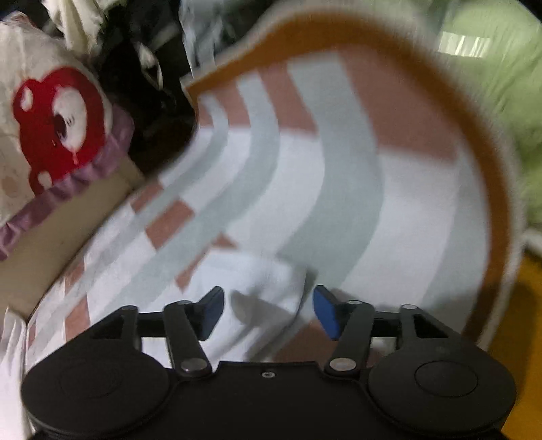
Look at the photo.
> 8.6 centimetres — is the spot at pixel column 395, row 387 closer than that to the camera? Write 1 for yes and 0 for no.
1
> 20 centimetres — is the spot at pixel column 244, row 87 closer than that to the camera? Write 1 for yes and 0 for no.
0
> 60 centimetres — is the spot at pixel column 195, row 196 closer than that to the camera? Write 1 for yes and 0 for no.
1
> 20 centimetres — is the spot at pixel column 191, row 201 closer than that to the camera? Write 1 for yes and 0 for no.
0
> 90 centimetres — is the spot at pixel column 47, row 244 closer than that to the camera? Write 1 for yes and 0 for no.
1
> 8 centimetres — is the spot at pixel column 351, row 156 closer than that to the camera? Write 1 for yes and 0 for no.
0
